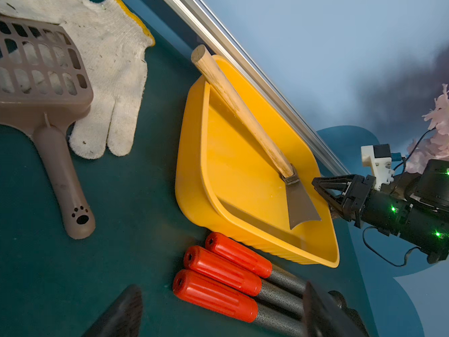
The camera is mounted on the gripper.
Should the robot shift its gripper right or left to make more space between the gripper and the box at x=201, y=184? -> right
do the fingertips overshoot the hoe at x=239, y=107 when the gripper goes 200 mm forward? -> no
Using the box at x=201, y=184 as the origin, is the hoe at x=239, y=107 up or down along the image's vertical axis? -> up
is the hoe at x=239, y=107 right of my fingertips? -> yes
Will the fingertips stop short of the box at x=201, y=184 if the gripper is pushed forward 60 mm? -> yes
